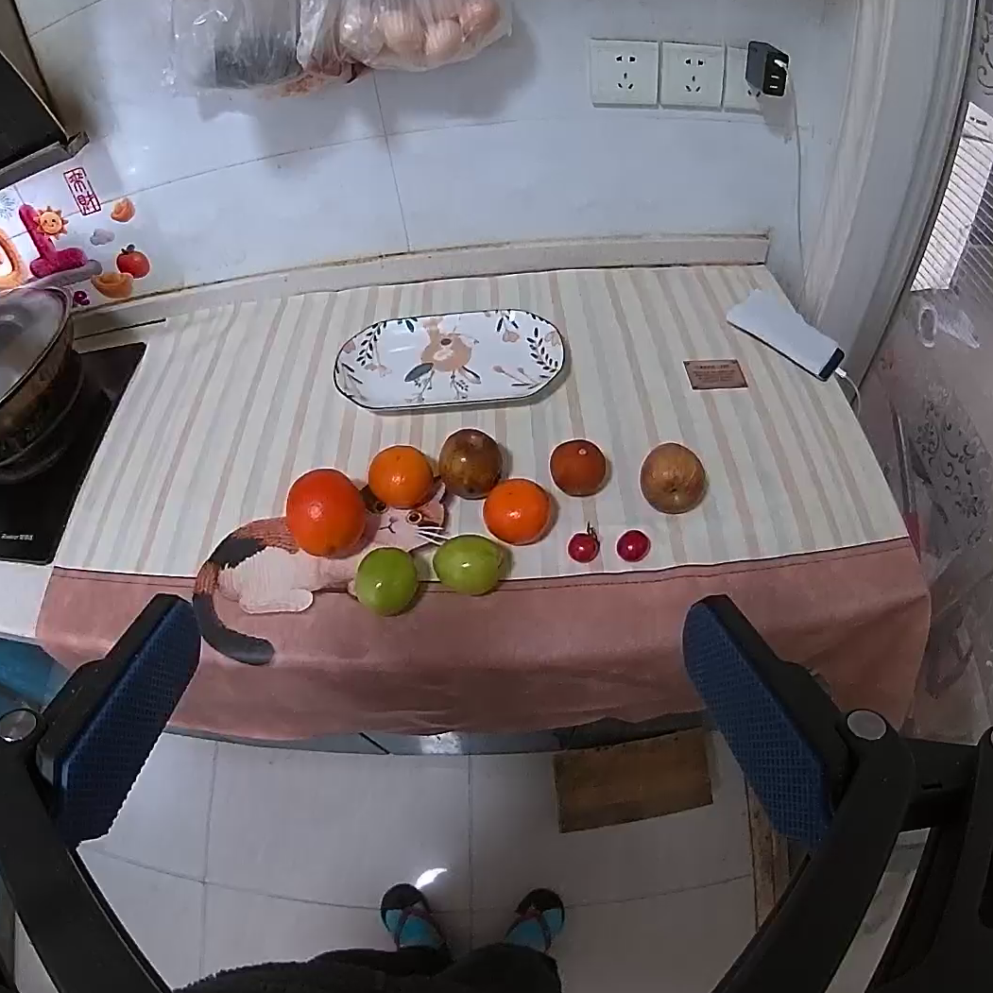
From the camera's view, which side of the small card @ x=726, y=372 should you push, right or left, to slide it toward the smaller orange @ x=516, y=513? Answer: right
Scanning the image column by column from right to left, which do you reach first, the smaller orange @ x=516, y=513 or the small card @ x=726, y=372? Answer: the small card
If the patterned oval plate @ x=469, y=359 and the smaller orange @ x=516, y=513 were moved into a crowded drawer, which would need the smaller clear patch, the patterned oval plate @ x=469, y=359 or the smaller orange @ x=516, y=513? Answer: the smaller orange
